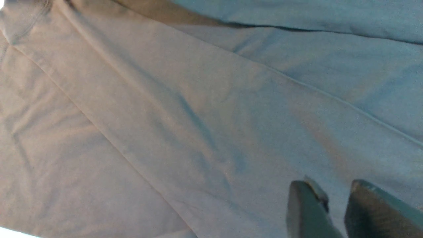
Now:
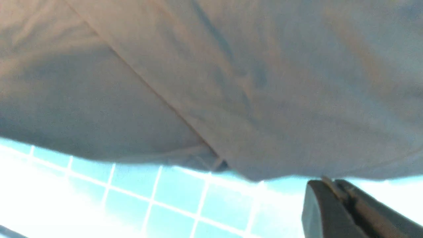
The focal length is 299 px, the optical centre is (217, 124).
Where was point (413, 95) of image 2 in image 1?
[375, 181]
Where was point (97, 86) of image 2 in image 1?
[88, 170]
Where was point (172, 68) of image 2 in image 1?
[158, 155]
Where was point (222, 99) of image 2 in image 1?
[204, 183]
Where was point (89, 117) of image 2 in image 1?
[77, 201]
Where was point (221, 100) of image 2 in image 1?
[204, 184]
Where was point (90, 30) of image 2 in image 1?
[85, 119]
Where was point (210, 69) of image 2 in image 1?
[194, 156]
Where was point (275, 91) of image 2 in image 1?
[252, 176]
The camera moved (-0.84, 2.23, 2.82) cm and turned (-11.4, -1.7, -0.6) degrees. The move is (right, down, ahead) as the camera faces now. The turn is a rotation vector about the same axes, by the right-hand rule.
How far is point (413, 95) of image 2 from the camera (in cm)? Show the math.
Match in image 1: (375, 181)
Lens distortion: small
With the camera's turn undone = (375, 181) rotated by (11.4, 1.7, 0.6) degrees = (383, 123)
Parallax in x = 383 − 413 = -30 px
Pixels from centre = 383 − 217 = 166 px
Depth = (focal length × move right − pixels from centre × move ahead) ÷ parallax = (299 × (-0.84) − 166 × 2.82) ÷ (-30) = (-251.16 − 468.12) ÷ (-30) = -719.28 ÷ (-30) = 24.0 cm
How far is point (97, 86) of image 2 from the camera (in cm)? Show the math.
Match in image 1: (88, 170)
Lens distortion: small
With the camera's turn undone = (88, 170) rotated by (11.4, 1.7, 0.6) degrees = (99, 109)
Parallax in y = 109 − 86 = 23 px
Pixels from centre = 109 − 124 = -15 px
Depth = (focal length × move down − pixels from centre × move ahead) ÷ parallax = (299 × 2.23 − (-15) × 2.82) ÷ 23 = (666.77 − (-42.3)) ÷ 23 = 709.07 ÷ 23 = 30.8 cm
